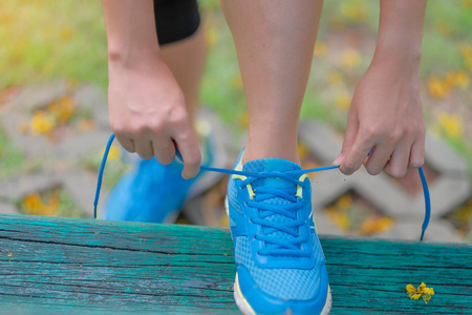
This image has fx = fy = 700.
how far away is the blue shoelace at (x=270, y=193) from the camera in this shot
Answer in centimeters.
72.1 centimeters
